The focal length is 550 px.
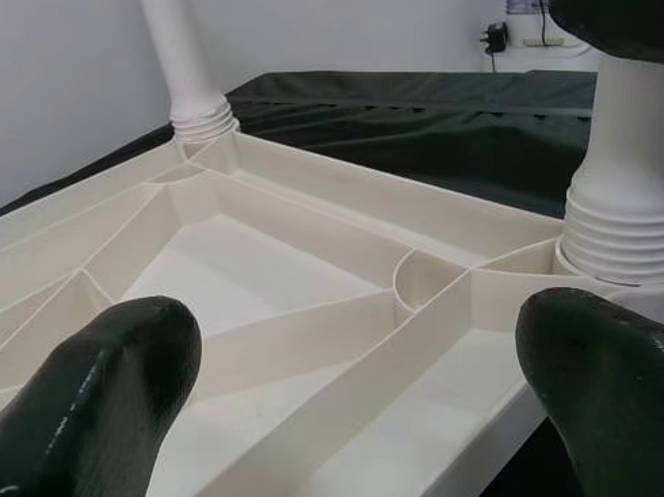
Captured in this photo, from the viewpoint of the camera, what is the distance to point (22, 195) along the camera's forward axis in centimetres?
53.7

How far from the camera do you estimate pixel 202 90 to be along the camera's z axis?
1.435 ft

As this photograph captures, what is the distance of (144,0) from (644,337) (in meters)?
0.433

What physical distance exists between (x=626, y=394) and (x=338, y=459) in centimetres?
10.6

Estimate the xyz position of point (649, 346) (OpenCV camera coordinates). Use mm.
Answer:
(41, 13, 72)

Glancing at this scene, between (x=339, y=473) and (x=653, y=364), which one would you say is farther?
(x=339, y=473)

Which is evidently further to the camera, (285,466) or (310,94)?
(310,94)

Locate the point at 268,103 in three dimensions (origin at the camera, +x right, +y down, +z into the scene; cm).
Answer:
(-7.2, -16.3, 62.8)

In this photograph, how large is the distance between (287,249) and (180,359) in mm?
230

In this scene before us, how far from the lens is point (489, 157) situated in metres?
0.406

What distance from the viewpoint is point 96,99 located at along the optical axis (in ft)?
1.923

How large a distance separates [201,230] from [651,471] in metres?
0.332

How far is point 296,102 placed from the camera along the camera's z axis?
0.614 meters

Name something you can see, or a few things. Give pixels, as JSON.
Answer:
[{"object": "ribbed underside", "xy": [278, 317]}]

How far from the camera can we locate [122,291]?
303 mm

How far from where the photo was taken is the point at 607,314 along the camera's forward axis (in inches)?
3.28

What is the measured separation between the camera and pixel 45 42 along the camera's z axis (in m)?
0.536

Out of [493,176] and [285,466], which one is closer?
[285,466]
